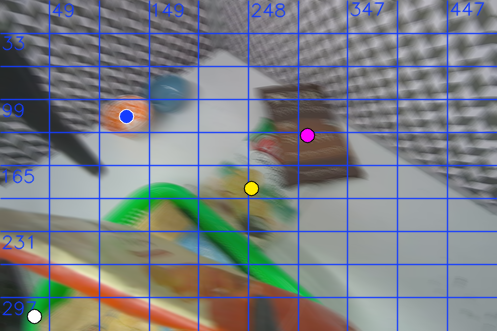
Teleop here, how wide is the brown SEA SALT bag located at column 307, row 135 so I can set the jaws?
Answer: Approximately 15.4 cm
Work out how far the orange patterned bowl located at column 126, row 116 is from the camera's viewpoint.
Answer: Approximately 58.7 cm
